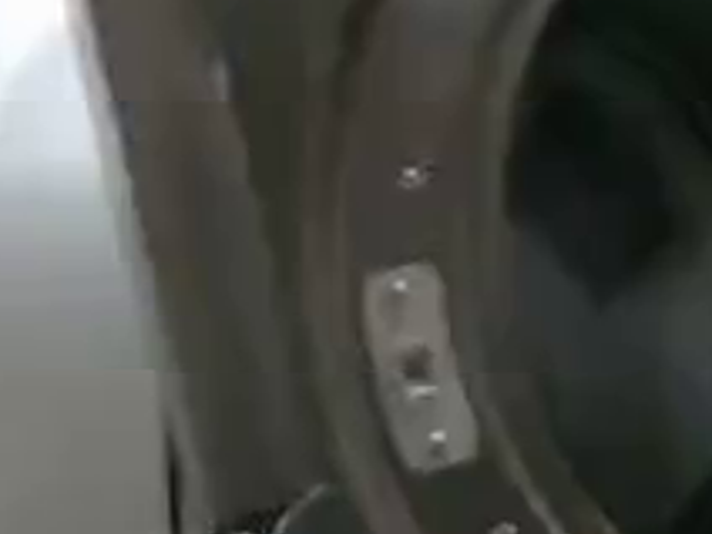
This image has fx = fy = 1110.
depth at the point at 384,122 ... 561 millimeters
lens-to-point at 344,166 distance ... 559 millimeters
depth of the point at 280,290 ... 563 millimeters
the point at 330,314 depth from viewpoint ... 559 millimeters
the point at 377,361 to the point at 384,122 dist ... 119 millimeters
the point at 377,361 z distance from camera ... 558 millimeters
